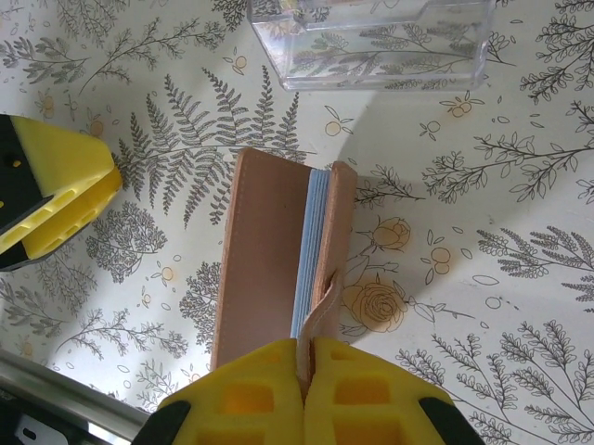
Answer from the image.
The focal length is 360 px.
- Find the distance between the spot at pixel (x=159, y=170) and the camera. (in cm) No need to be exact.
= 24
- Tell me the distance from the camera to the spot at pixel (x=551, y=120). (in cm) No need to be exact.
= 16
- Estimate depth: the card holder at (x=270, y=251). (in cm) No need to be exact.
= 16
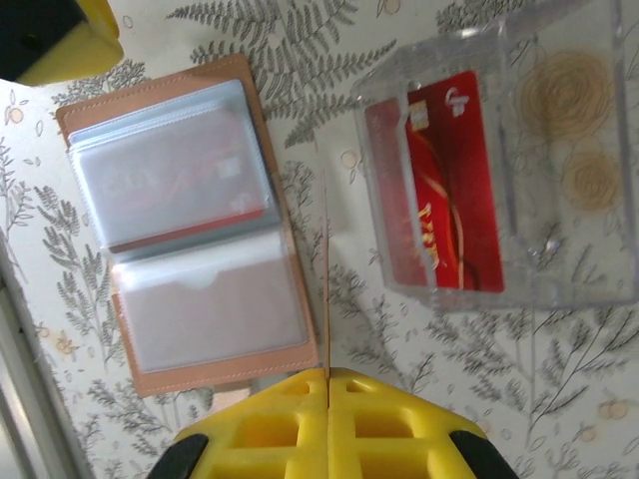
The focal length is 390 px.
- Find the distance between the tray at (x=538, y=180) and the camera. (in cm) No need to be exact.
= 19
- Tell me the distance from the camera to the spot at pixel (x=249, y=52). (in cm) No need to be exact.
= 19
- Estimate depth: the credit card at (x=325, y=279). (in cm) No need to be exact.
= 20
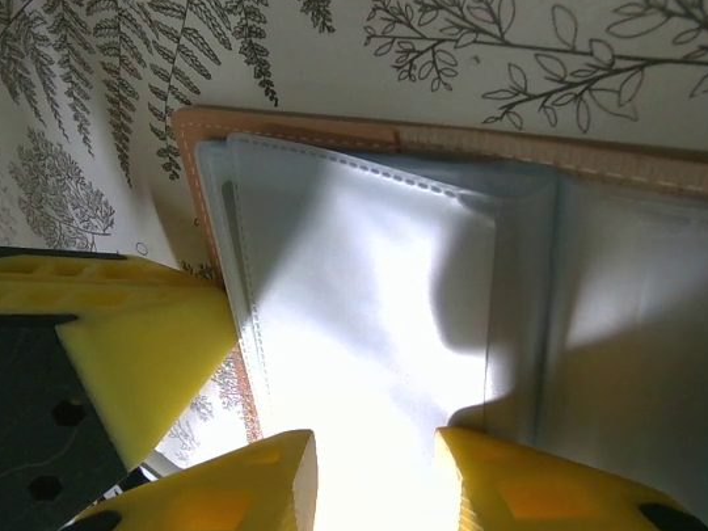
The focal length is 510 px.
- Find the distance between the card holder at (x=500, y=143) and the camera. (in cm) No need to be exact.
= 7
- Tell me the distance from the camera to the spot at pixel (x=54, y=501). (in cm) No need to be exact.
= 11
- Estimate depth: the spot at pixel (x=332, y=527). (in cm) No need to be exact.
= 15
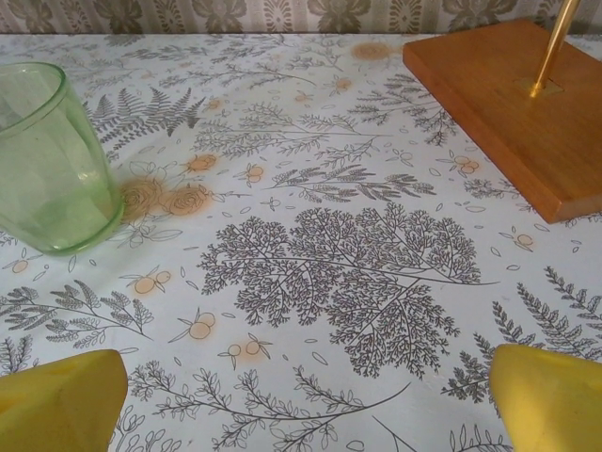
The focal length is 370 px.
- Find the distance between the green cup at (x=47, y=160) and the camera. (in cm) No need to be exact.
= 18
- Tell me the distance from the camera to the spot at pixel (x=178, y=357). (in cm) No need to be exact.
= 18
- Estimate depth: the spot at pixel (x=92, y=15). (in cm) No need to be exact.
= 48
